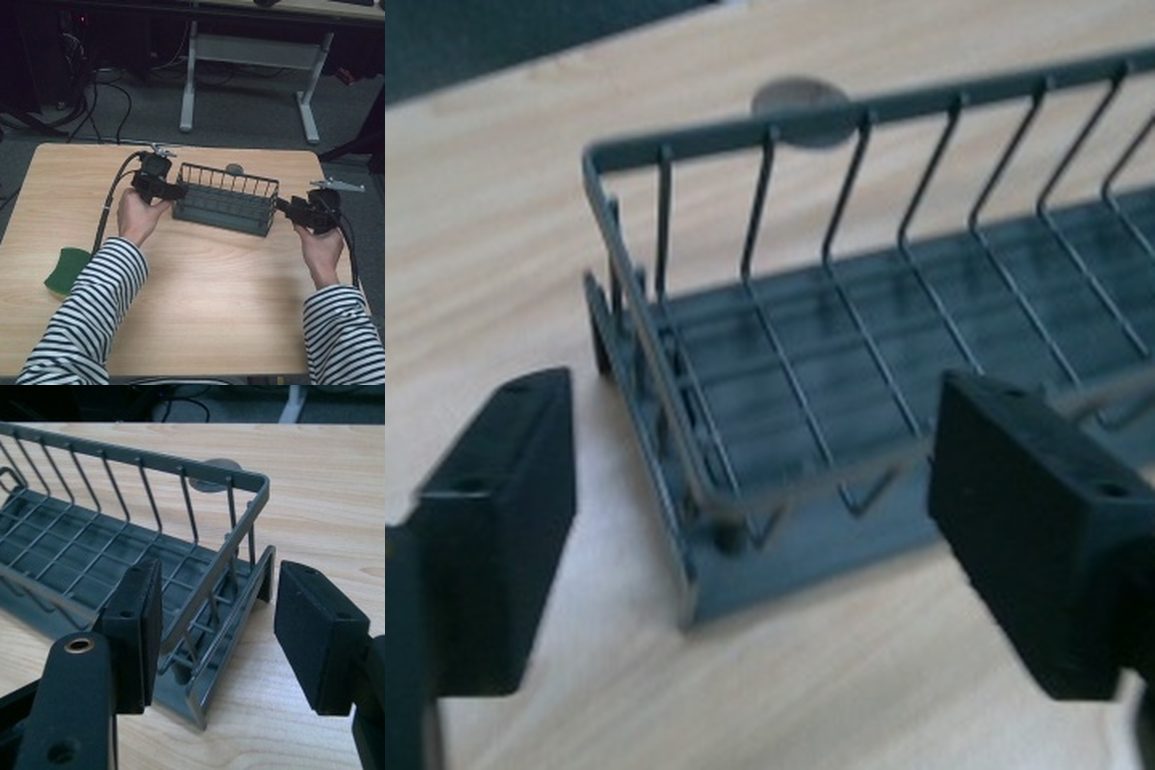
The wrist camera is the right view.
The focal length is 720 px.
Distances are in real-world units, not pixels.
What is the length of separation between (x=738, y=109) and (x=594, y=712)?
25.3 centimetres

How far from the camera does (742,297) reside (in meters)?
0.24

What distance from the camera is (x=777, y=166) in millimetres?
309

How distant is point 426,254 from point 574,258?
5.6 centimetres

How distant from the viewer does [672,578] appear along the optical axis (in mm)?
215

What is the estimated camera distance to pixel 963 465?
0.10 metres

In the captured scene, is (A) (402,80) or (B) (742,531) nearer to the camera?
(B) (742,531)

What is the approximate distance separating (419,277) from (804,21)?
0.23 m

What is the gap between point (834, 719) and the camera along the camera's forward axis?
20.5 cm

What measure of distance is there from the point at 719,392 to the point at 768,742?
10.1 centimetres

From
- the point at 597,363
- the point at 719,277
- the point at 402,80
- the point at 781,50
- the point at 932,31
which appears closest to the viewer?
the point at 597,363

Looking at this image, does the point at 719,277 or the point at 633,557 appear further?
the point at 719,277

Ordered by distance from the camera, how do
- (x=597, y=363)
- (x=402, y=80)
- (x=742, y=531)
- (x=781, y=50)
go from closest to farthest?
(x=742, y=531)
(x=597, y=363)
(x=781, y=50)
(x=402, y=80)

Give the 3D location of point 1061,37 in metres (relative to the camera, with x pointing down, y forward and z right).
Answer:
(-0.180, 0.387, 0.149)

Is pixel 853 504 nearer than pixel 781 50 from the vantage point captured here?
Yes

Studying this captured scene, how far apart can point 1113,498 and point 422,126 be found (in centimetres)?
30.6

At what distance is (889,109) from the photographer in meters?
0.19

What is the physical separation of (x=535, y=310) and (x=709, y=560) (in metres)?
0.12

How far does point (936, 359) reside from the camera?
0.24 metres

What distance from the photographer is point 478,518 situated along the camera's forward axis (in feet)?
0.22

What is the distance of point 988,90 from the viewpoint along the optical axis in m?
0.20

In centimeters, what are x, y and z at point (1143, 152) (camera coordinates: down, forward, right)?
(-10.8, 35.1, 17.2)

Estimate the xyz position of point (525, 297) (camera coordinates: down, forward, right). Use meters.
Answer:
(-0.032, 0.255, -0.091)
